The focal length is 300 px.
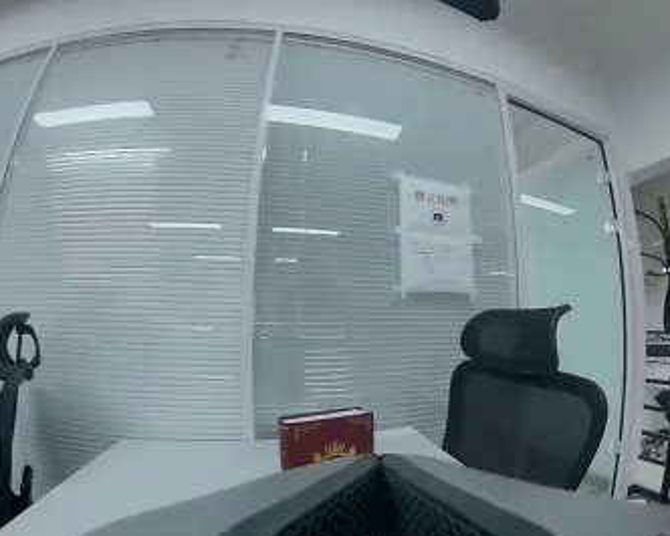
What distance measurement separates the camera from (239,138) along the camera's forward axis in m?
1.103

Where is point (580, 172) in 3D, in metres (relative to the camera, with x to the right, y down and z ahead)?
(1.455, -0.633, 1.469)

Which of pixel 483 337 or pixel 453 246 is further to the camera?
pixel 453 246

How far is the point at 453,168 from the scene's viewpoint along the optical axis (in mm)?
1222

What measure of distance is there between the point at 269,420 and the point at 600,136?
2.486m

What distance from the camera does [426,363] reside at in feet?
3.419

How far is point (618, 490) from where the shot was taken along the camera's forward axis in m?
1.030

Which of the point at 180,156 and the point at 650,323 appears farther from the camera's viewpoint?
the point at 650,323

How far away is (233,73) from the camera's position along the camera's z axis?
1.155m

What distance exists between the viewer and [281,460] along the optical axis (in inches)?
17.30

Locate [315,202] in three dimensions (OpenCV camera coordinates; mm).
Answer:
(-71, -236, 1097)

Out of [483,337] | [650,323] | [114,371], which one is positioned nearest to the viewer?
[483,337]

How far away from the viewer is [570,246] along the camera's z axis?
133.1 centimetres

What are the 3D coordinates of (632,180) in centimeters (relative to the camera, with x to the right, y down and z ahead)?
(199.2, -68.1, 148.2)

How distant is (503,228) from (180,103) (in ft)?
4.675

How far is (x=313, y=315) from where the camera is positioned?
1.021m

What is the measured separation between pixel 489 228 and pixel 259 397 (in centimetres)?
112.3

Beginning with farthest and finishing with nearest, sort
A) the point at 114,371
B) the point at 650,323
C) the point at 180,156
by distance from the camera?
the point at 650,323, the point at 180,156, the point at 114,371

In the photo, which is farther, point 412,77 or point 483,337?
point 412,77

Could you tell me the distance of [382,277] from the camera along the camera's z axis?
1080 mm

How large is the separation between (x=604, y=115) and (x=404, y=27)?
4.995 ft

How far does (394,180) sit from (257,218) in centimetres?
53.5

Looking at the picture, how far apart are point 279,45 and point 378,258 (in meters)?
1.032
